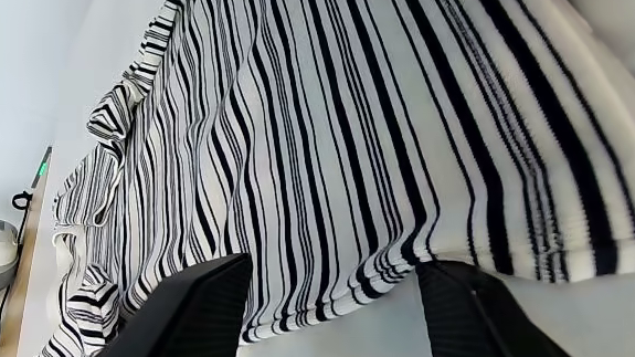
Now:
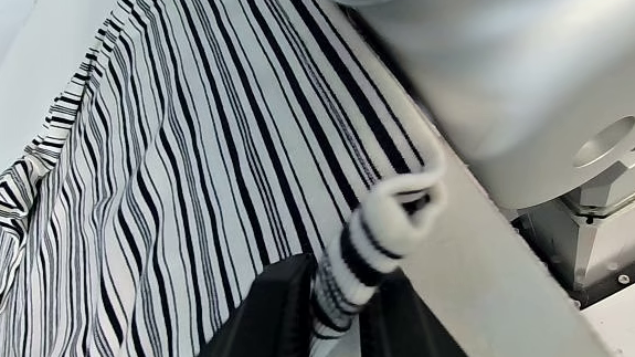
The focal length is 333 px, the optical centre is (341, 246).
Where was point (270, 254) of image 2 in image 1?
[363, 173]
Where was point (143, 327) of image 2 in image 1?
[234, 238]
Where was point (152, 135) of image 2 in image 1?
[245, 54]
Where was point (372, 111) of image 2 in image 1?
[502, 11]
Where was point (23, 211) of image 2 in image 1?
[122, 134]
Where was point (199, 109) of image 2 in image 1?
[294, 25]
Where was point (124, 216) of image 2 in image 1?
[217, 136]
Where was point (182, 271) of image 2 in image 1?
[272, 188]
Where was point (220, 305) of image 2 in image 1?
[308, 221]
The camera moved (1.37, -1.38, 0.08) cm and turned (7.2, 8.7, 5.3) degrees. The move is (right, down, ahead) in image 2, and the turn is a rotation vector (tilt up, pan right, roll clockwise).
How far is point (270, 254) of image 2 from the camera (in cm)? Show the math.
Same point in image 1: (363, 173)
Lens distortion: small
Corrected for the turn = (363, 173) rotated by (-7.2, -8.7, -5.3) degrees = (308, 216)
Shift in x = 308 - 270 = 38 px
Pixels from centre = 308 - 341 = -33 px
Depth = (focal length × move right - pixels from centre × move ahead) / shift = (333 × 1.37 - (-33) × 0.08) / 38 = (456.21 - (-2.64)) / 38 = 458.85 / 38 = 12.1 cm
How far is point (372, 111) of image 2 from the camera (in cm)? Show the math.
Same point in image 1: (502, 11)
Lens distortion: small
Corrected for the turn = (502, 11) rotated by (-7.2, -8.7, -5.3) degrees = (417, 69)
Shift in x = 417 - 372 = 45 px
Pixels from centre = 417 - 341 = 76 px
Depth = (focal length × move right - pixels from centre × move ahead) / shift = (333 × 1.37 - 76 × 0.08) / 45 = (456.21 - 6.08) / 45 = 450.13 / 45 = 10.0 cm
